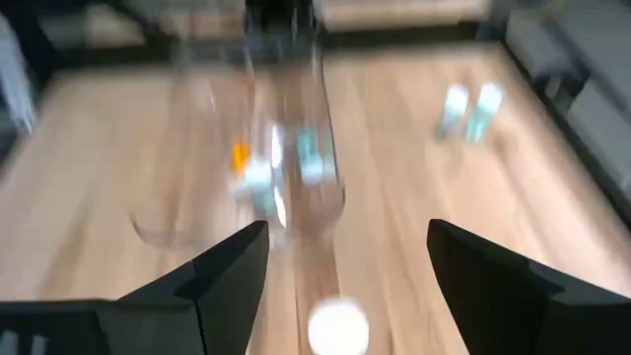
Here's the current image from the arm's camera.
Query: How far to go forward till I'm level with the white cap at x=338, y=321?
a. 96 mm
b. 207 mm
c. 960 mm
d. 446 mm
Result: a
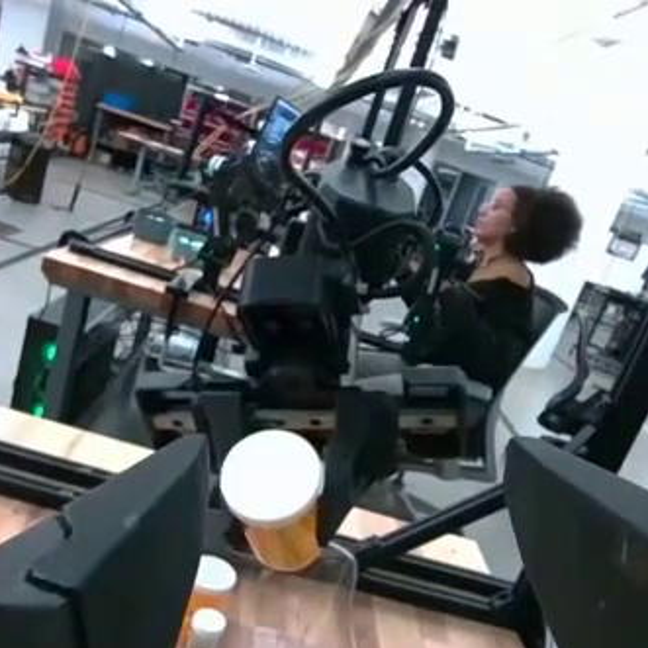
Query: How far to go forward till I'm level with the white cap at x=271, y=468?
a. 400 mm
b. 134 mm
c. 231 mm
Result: b
